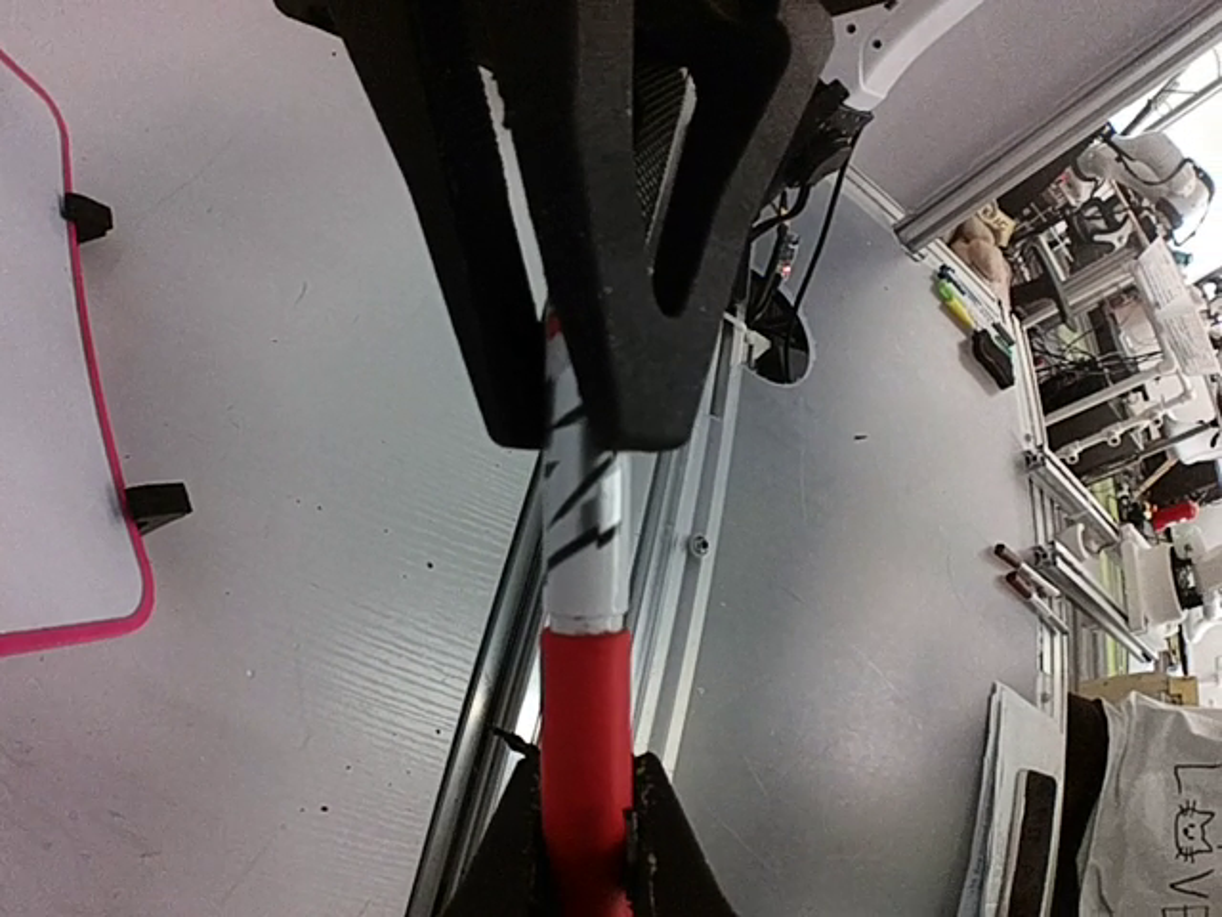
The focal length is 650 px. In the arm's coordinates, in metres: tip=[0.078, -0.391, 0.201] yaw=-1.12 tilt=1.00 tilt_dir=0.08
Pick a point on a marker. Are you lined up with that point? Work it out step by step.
Marker: pixel (579, 526)
Spot straight below the gripper: (371, 746)
Offset right in the image ~ -0.022 m (as if seen from straight overhead; perspective puts the point's pixel right of the landing spot)
Offset up in the image ~ 0.027 m
Image right, in the arm's axes = (cos(yaw), sin(yaw)) = (cos(-1.12), sin(-1.12)) = (0.436, -0.900)
Image up, in the arm's axes = (-sin(yaw), cos(yaw)) = (0.900, 0.436)
Move = offset right * image right + offset up * image up = -0.022 * (0.436, -0.900) + 0.027 * (0.900, 0.436) = (0.015, 0.032) m
Goal = tip + move = (0.078, -0.391) + (0.015, 0.032) = (0.093, -0.359) m
Distance to move = sqrt(0.015**2 + 0.032**2) = 0.035 m
Lined up (within 0.02 m)? 0.035 >= 0.02, so no
